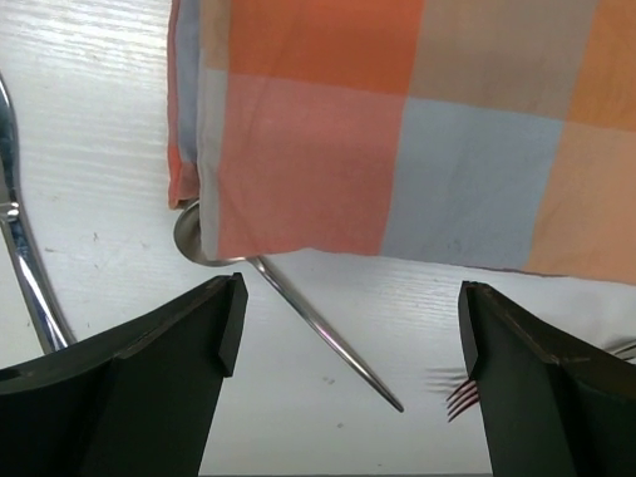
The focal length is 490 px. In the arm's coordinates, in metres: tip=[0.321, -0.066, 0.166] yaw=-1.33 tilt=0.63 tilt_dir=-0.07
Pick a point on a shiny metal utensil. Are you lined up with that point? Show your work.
Shiny metal utensil: pixel (186, 230)
Going straight down, the gripper lands at: (304, 195)
Error right in the image ≈ -0.067 m
Error up in the image ≈ -0.016 m
Image right, in the arm's axes = (cos(yaw), sin(yaw)) = (cos(-1.33), sin(-1.33)) = (0.238, -0.971)
Image up, in the arm's axes = (-sin(yaw), cos(yaw)) = (0.971, 0.238)
Move = error right · image right + error up · image up = -0.067 · (0.238, -0.971) + (-0.016) · (0.971, 0.238) = (-0.031, 0.061) m
Goal = tip + move = (0.321, -0.066) + (-0.031, 0.061) = (0.290, -0.005) m
Length of the move = √((-0.031)² + 0.061²) = 0.068 m
Lined up (within 0.02 m)? 0.068 ≥ 0.02, so no
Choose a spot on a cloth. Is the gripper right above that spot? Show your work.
Cloth: pixel (523, 99)
Going straight down, the gripper lands at: (304, 195)
Error right in the image ≈ 0.131 m
Error up in the image ≈ 0.053 m
Image right, in the arm's axes = (cos(yaw), sin(yaw)) = (cos(-1.33), sin(-1.33)) = (0.238, -0.971)
Image up, in the arm's axes = (-sin(yaw), cos(yaw)) = (0.971, 0.238)
Move = error right · image right + error up · image up = 0.131 · (0.238, -0.971) + 0.053 · (0.971, 0.238) = (0.083, -0.115) m
Goal = tip + move = (0.321, -0.066) + (0.083, -0.115) = (0.404, -0.181) m
Length of the move = √(0.083² + (-0.115)²) = 0.142 m
Lined up (within 0.02 m)? 0.142 ≥ 0.02, so no
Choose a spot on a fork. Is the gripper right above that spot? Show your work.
Fork: pixel (464, 397)
Going straight down, the gripper lands at: (304, 195)
Error right in the image ≈ 0.116 m
Error up in the image ≈ -0.161 m
Image right, in the arm's axes = (cos(yaw), sin(yaw)) = (cos(-1.33), sin(-1.33)) = (0.238, -0.971)
Image up, in the arm's axes = (-sin(yaw), cos(yaw)) = (0.971, 0.238)
Move = error right · image right + error up · image up = 0.116 · (0.238, -0.971) + (-0.161) · (0.971, 0.238) = (-0.129, -0.151) m
Goal = tip + move = (0.321, -0.066) + (-0.129, -0.151) = (0.192, -0.217) m
Length of the move = √((-0.129)² + (-0.151)²) = 0.199 m
Lined up (within 0.02 m)? 0.199 ≥ 0.02, so no
